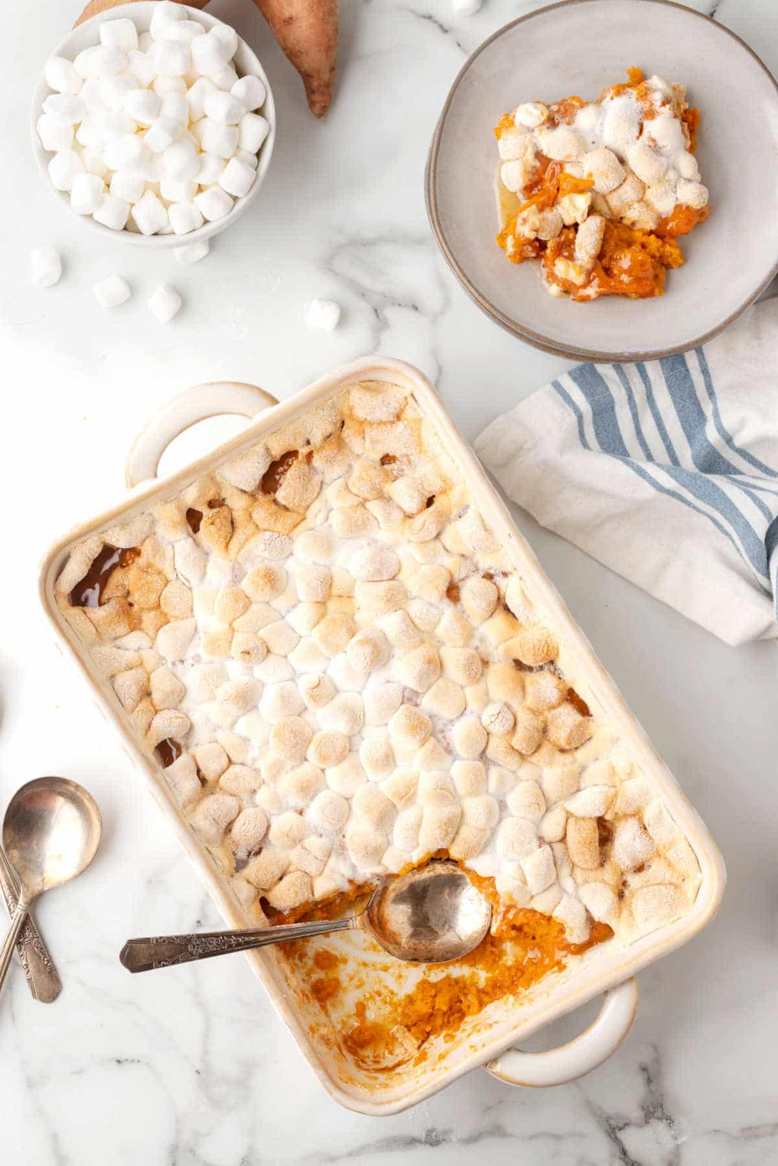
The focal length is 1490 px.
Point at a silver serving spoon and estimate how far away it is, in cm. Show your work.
Pixel: (389, 916)
Opposite edges: (119, 955), (490, 906)
Span in the image = sqrt((490 - 119)**2 + (955 - 906)**2) = 374 px
True span ~ 20.6 cm
Depth = focal length * true span / span in the image = 1490 * 20.6 / 374 = 82.1 cm
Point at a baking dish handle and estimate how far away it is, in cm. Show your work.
Pixel: (188, 418)
Opposite edges: (128, 458), (255, 385)
Span in the image = sqrt((255 - 128)**2 + (458 - 385)**2) = 146 px
True span ~ 8.2 cm
Depth = focal length * true span / span in the image = 1490 * 8.2 / 146 = 83.7 cm
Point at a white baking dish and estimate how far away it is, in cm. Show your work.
Pixel: (600, 690)
Opposite edges: (203, 387), (565, 1075)
Span in the image = sqrt((565 - 203)**2 + (1075 - 387)**2) = 777 px
True span ~ 42.2 cm
Depth = focal length * true span / span in the image = 1490 * 42.2 / 777 = 80.9 cm
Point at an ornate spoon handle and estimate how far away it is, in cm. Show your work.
Pixel: (220, 944)
Opposite edges: (119, 957), (357, 922)
Span in the image = sqrt((357 - 119)**2 + (957 - 922)**2) = 241 px
True span ~ 12.8 cm
Depth = focal length * true span / span in the image = 1490 * 12.8 / 241 = 79.1 cm
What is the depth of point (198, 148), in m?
0.871
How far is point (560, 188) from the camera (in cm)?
85.5
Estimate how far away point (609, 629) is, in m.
0.918
